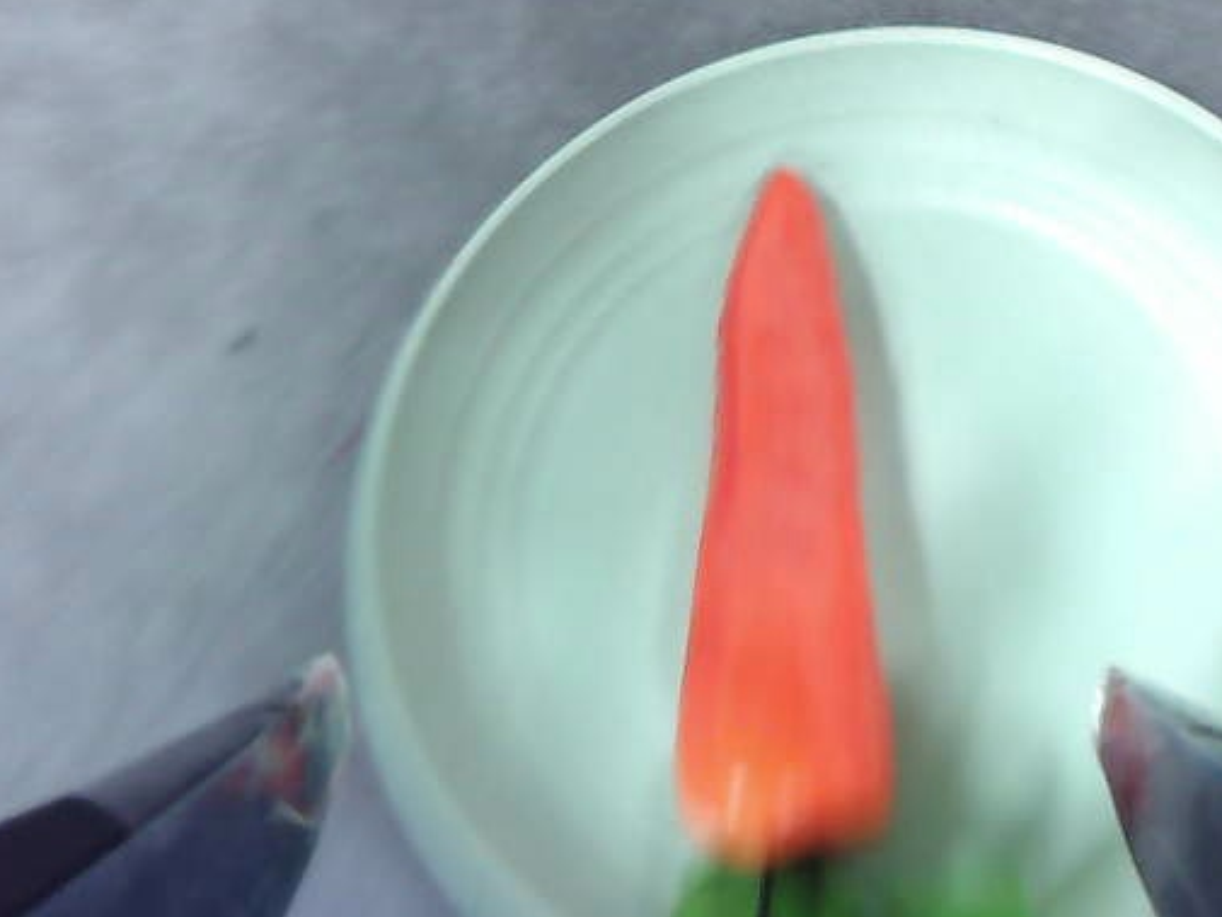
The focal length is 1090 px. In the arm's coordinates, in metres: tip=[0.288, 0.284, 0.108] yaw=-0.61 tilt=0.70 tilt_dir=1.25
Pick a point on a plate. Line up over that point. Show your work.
Plate: at (1145, 395)
Spot straight below the gripper: (792, 730)
Error right in the picture ~ 0.064 m
Error up in the picture ~ 0.065 m
Picture right, in the arm's axes = (cos(yaw), sin(yaw)) = (cos(-0.61), sin(-0.61)) = (0.820, -0.573)
Picture up, in the arm's axes = (-sin(yaw), cos(yaw)) = (0.573, 0.820)
Move = error right * picture right + error up * picture up = 0.064 * (0.820, -0.573) + 0.065 * (0.573, 0.820) = (0.090, 0.017) m
New position = tip + move = (0.288, 0.284) + (0.090, 0.017) = (0.378, 0.301) m
Distance to move = sqrt(0.090**2 + 0.017**2) = 0.092 m
Already lined up (within 0.02 m)? 0.092 >= 0.02, so no
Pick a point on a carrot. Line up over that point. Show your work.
Carrot: at (782, 562)
Spot straight below the gripper: (792, 730)
Error right in the picture ~ -0.002 m
Error up in the picture ~ 0.029 m
Picture right, in the arm's axes = (cos(yaw), sin(yaw)) = (cos(-0.61), sin(-0.61)) = (0.820, -0.573)
Picture up, in the arm's axes = (-sin(yaw), cos(yaw)) = (0.573, 0.820)
Move = error right * picture right + error up * picture up = -0.002 * (0.820, -0.573) + 0.029 * (0.573, 0.820) = (0.015, 0.025) m
New position = tip + move = (0.288, 0.284) + (0.015, 0.025) = (0.303, 0.309) m
Distance to move = sqrt(0.015**2 + 0.025**2) = 0.029 m
Already lined up (within 0.02 m)? 0.029 >= 0.02, so no
